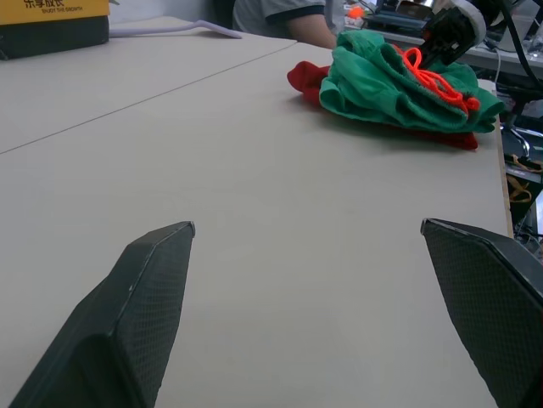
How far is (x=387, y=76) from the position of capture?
36.5 cm

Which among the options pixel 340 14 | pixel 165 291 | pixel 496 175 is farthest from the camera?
pixel 340 14

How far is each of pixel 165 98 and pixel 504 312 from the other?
422mm

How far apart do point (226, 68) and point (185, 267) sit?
52.0cm

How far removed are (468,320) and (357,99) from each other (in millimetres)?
328

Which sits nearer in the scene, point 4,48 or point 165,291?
point 165,291

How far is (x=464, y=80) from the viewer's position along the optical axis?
0.417 meters

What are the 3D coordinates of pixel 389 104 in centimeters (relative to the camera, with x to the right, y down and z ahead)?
(12.1, -10.1, 34.3)

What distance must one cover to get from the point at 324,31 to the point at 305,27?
0.057 m

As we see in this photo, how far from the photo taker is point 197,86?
464 millimetres

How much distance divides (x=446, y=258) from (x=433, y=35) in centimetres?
44.1

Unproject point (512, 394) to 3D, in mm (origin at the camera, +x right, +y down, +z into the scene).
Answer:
(46, 36, 63)

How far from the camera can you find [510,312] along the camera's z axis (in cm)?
6.3

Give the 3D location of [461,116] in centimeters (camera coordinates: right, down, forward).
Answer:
(19.7, -9.0, 34.2)

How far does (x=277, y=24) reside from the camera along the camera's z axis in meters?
0.986

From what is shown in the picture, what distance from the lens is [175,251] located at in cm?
8.4

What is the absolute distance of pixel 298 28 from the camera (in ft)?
3.144

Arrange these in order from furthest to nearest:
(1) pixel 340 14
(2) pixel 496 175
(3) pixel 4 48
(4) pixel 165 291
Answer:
(1) pixel 340 14 → (3) pixel 4 48 → (2) pixel 496 175 → (4) pixel 165 291

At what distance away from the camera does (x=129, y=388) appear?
59 mm

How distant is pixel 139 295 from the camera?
6.2cm

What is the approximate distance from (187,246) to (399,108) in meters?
0.321

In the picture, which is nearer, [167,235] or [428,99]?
[167,235]

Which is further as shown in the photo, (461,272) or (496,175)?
(496,175)
